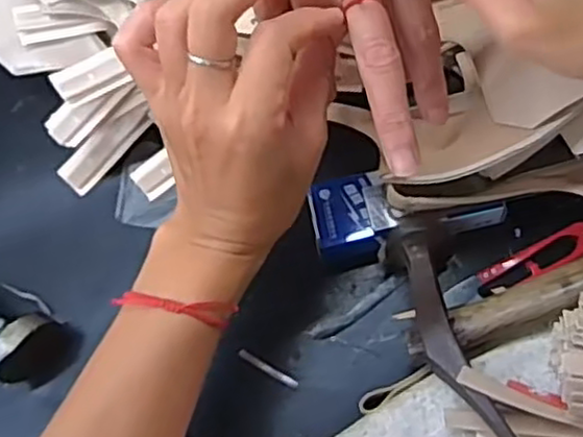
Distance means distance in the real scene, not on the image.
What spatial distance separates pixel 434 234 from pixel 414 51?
3.83 inches

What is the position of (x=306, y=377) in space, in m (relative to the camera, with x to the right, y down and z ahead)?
(0.009, 0.083, 0.389)

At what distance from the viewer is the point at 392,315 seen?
0.393 metres

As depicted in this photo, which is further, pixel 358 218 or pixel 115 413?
pixel 358 218

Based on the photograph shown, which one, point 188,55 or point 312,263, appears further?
point 312,263

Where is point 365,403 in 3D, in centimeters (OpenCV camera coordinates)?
(3.7, 9.1, 35.9)

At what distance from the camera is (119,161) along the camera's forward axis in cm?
44.4

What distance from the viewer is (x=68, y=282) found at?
0.431m

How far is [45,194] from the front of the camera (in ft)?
1.471

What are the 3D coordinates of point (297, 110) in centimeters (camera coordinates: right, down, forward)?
(0.4, -4.8, 32.3)

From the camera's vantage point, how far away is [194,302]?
1.061 feet

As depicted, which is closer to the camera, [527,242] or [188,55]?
[188,55]

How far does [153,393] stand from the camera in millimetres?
308

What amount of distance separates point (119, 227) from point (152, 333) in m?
0.136

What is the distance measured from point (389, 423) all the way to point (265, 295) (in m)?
0.107

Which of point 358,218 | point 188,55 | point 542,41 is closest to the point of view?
point 542,41

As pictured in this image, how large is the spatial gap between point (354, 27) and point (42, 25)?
0.635 ft

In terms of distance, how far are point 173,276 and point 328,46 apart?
4.79 inches

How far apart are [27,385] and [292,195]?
0.639 feet

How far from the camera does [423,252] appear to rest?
0.372m

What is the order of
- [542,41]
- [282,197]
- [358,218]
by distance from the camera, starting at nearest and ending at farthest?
[542,41], [282,197], [358,218]

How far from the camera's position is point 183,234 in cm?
34.0

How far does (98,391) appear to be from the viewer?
0.307 metres
